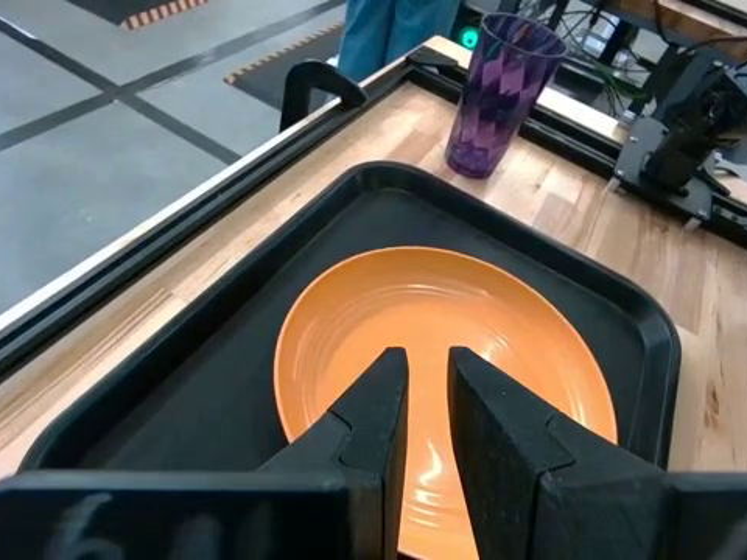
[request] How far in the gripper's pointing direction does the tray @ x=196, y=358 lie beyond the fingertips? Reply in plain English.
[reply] The fingertips would draw level with the tray @ x=196, y=358 after a forward move of 220 millimetres.
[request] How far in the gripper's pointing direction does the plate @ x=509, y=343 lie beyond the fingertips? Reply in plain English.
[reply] The fingertips would draw level with the plate @ x=509, y=343 after a forward move of 283 millimetres.
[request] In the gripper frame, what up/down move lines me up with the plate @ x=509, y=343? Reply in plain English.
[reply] The up/down move of the end effector in its own frame that lines it up with the plate @ x=509, y=343 is 134 millimetres down.
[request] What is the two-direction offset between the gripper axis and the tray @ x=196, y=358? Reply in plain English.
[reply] In the tool frame, pointing the fingers straight at the tray @ x=196, y=358 calls for a shift of 145 millimetres to the left and 116 millimetres down.
